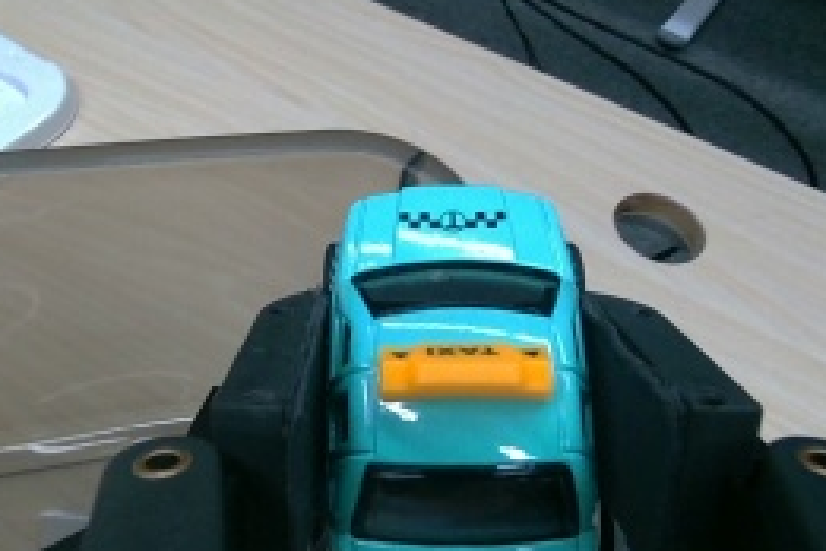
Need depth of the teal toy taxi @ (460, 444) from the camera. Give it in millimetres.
I'd say 83 mm.
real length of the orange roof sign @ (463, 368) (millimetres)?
It measures roughly 21 mm.
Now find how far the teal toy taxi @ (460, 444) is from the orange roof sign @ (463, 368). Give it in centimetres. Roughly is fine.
Around 1 cm.
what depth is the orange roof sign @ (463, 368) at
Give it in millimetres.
Depth: 84 mm.
